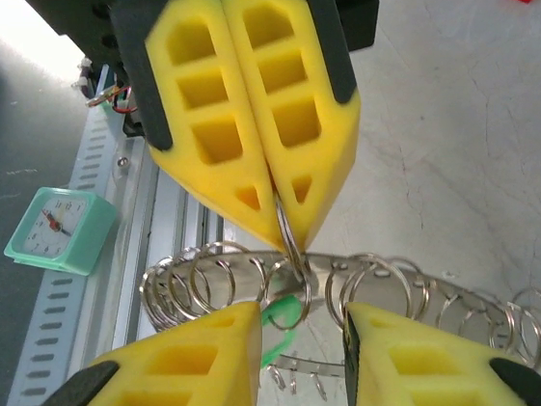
Right now, the clock at pixel x=64, y=227 is 27.1cm from the gripper tips.
